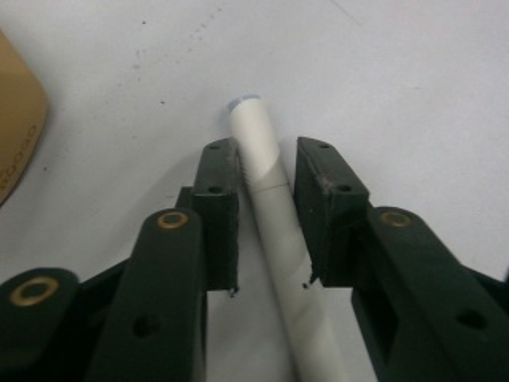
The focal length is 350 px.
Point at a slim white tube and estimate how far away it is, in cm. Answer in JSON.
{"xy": [314, 347], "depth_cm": 9.1}
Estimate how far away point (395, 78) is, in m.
0.113
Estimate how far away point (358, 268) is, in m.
0.074
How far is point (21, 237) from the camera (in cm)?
10.6
